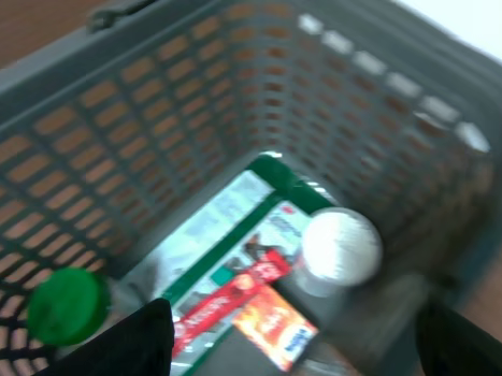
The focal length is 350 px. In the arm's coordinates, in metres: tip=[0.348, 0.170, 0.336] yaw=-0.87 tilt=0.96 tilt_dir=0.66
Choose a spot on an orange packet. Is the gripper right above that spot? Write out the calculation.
Orange packet: at (269, 321)
Going straight down, the gripper lands at: (272, 365)
Offset right in the picture ~ -0.006 m
Offset up in the picture ~ 0.040 m
Picture right, in the arm's axes = (cos(yaw), sin(yaw)) = (cos(-0.87), sin(-0.87)) = (0.645, -0.764)
Picture up, in the arm's axes = (-sin(yaw), cos(yaw)) = (0.764, 0.645)
Move = offset right * picture right + offset up * picture up = -0.006 * (0.645, -0.764) + 0.040 * (0.764, 0.645) = (0.027, 0.030) m
Goal = tip + move = (0.348, 0.170) + (0.027, 0.030) = (0.375, 0.200) m
Length of the move = sqrt(0.027**2 + 0.030**2) = 0.040 m
Lined up (within 0.02 m)? 0.040 >= 0.02, so no
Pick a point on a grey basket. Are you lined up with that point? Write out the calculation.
Grey basket: at (104, 133)
Going straight down, the gripper lands at: (272, 365)
Offset right in the picture ~ -0.151 m
Offset up in the picture ~ 0.167 m
Picture right, in the arm's axes = (cos(yaw), sin(yaw)) = (cos(-0.87), sin(-0.87)) = (0.645, -0.764)
Picture up, in the arm's axes = (-sin(yaw), cos(yaw)) = (0.764, 0.645)
Move = offset right * picture right + offset up * picture up = -0.151 * (0.645, -0.764) + 0.167 * (0.764, 0.645) = (0.030, 0.223) m
Goal = tip + move = (0.348, 0.170) + (0.030, 0.223) = (0.378, 0.393) m
Length of the move = sqrt(0.030**2 + 0.223**2) = 0.225 m
Lined up (within 0.02 m)? 0.225 >= 0.02, so no
